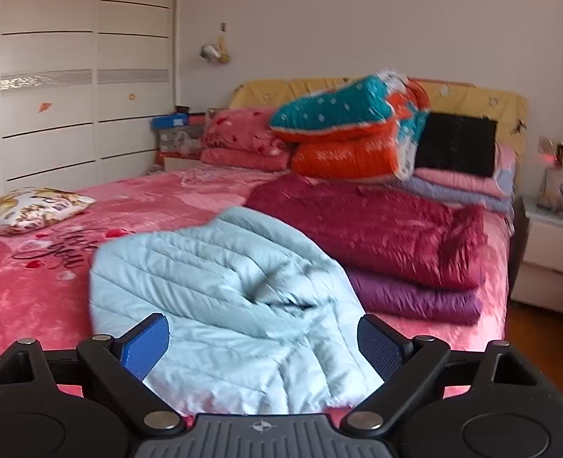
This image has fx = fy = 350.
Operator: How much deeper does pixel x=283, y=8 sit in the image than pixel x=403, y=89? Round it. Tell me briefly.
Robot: 2 feet more distance.
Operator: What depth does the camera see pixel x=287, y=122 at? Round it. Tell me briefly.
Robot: The camera is 5 feet from pixel x=287, y=122.
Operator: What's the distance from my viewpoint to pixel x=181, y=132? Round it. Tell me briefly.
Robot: 8 feet from the camera.
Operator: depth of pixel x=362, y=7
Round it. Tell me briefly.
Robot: Depth: 6 feet.
